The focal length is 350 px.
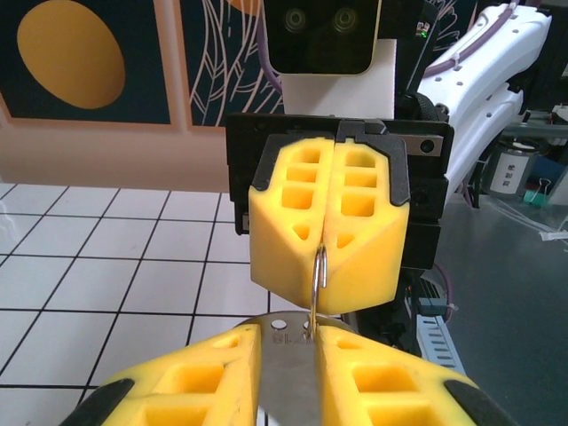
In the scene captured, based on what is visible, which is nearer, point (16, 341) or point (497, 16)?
point (497, 16)

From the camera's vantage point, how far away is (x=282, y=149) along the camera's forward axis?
0.425 ft

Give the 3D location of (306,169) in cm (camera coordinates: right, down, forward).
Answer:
(0.8, -1.5, 12.0)

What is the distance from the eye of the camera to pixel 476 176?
2.328ft

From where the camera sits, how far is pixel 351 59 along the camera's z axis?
138 mm

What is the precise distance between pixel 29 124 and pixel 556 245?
101.9cm

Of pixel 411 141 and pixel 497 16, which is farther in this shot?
pixel 497 16

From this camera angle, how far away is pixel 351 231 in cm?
9.8

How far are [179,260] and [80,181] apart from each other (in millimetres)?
371

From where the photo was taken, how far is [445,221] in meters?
0.663

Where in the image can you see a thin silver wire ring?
[319,271]

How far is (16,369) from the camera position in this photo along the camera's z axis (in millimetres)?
396

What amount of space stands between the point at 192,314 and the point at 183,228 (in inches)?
7.21

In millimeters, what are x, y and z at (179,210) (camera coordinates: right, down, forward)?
(-189, -8, 648)

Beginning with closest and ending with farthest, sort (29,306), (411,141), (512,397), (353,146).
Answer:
1. (353,146)
2. (411,141)
3. (512,397)
4. (29,306)

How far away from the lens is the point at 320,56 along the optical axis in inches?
5.46

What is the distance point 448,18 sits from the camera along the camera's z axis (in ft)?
1.848

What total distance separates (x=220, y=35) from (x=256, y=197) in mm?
574
